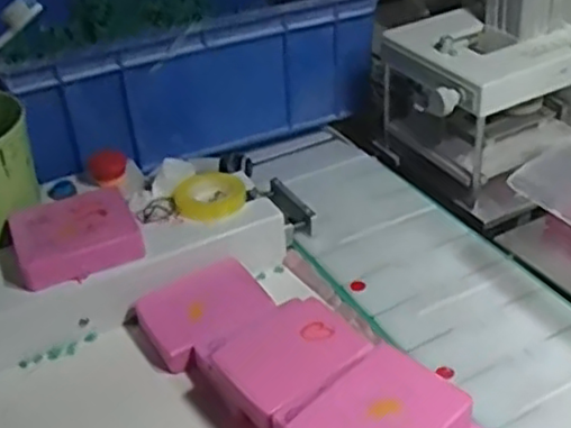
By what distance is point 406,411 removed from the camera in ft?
1.193

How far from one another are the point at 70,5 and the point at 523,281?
541 mm

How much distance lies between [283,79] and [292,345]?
12.83 inches

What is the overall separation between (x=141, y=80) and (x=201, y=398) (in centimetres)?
28.6

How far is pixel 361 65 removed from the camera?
0.724 meters

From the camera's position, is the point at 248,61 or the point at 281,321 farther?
the point at 248,61

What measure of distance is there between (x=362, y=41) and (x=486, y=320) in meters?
0.321

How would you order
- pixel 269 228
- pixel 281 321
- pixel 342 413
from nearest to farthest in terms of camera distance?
1. pixel 342 413
2. pixel 281 321
3. pixel 269 228

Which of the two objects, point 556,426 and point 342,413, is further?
point 556,426

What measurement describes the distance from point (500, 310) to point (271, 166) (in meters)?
0.282

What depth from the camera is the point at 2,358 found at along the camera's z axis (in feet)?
1.605

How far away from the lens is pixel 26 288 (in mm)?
489

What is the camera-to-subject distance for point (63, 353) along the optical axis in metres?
0.503

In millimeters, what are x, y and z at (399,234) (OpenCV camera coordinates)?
(85, 15, 573)

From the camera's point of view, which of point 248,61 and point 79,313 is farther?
point 248,61

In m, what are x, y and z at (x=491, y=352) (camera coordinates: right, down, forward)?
(0.126, 0.085, 0.467)

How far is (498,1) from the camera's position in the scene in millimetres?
611

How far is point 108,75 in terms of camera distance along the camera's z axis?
2.048 ft

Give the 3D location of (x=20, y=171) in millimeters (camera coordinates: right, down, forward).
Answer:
(-182, -29, 535)

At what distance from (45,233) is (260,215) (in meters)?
0.147

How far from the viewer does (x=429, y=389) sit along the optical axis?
38.1cm

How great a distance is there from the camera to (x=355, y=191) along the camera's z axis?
0.621 m

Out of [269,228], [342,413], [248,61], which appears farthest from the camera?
[248,61]
